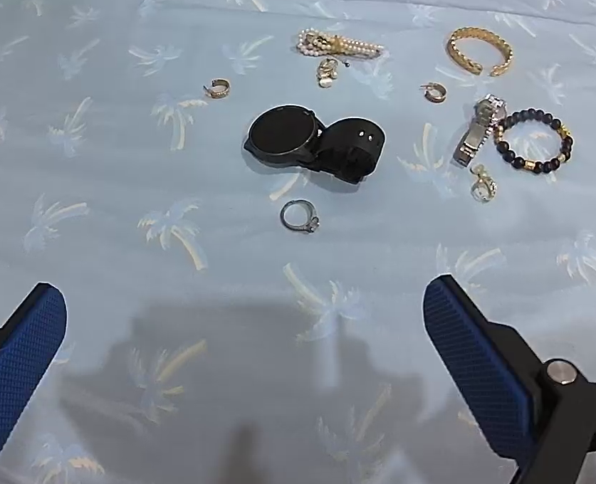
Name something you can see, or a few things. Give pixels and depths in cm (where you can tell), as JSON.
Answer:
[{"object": "silver ring", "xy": [299, 217]}, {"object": "pale blue bed sheet", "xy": [99, 403], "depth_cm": 21.3}]

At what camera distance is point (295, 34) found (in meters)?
0.342

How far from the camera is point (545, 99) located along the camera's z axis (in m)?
0.306

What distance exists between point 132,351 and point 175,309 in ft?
0.113

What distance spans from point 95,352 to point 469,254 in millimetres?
223

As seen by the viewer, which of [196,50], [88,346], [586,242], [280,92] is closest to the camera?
[88,346]

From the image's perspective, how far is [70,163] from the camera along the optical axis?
0.929ft

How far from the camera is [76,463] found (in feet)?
0.644

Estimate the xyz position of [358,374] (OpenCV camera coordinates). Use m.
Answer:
(0.033, 0.070, 0.222)

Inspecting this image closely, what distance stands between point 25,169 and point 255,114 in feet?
0.590

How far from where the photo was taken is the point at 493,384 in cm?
8.2

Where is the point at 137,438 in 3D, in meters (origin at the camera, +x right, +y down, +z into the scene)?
(-0.079, 0.108, 0.206)

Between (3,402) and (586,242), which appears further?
(586,242)

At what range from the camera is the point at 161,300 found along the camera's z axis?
0.790 ft

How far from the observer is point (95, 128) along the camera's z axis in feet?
0.978

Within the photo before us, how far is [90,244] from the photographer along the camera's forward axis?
0.837ft

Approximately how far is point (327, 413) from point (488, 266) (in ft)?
0.407

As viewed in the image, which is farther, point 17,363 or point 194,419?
point 194,419
